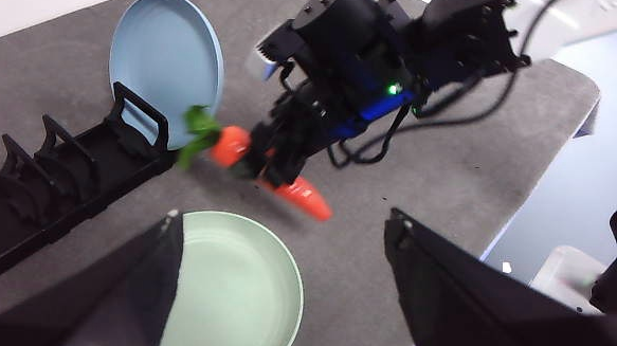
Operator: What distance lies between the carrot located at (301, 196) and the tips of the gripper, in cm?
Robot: 40.2 centimeters
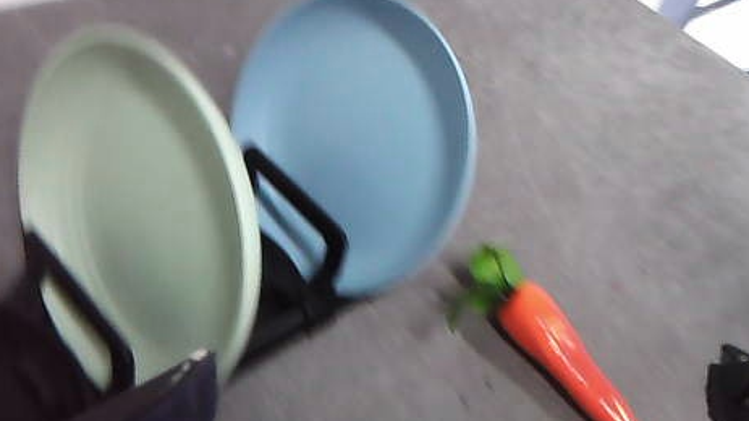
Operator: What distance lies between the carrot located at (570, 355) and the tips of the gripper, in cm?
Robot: 38.9 centimeters
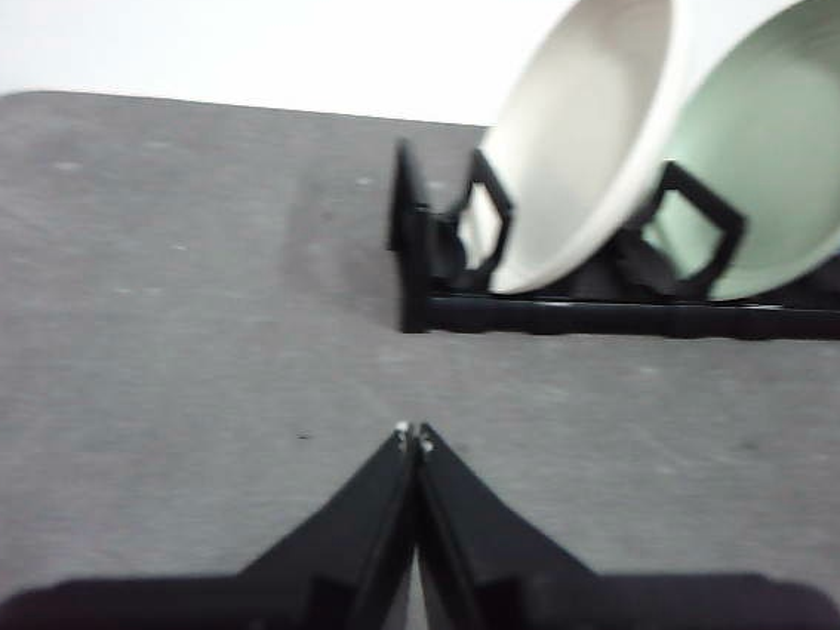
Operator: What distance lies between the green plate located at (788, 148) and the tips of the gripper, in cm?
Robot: 39.9 centimeters
